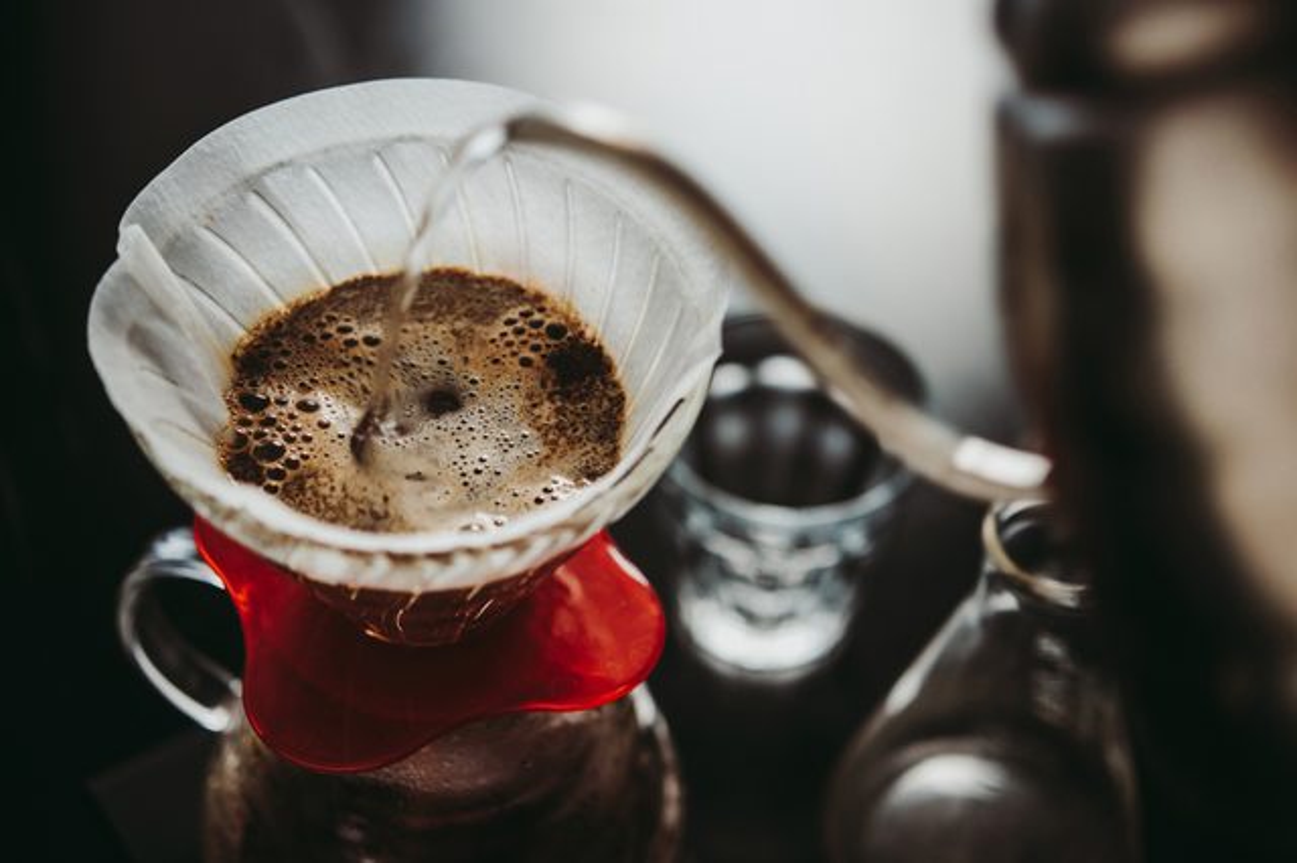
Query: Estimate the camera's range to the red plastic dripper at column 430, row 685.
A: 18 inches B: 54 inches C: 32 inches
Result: A
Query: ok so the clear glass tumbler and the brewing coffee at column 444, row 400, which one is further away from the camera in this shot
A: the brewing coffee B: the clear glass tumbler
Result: B
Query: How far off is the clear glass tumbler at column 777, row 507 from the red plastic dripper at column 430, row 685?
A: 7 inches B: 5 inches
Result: A
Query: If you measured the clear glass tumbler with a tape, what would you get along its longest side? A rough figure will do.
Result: 4 inches.
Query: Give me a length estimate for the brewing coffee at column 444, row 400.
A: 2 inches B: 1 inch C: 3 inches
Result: C
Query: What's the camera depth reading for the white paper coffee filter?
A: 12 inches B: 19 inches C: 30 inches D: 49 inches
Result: B
